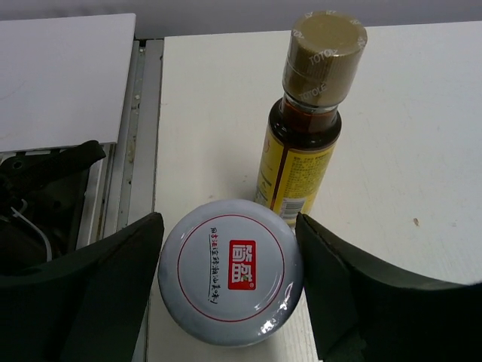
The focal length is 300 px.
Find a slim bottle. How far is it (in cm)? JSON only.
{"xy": [328, 39], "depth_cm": 10.5}
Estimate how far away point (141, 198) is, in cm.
25.1
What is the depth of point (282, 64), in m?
0.318
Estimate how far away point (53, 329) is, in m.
0.064
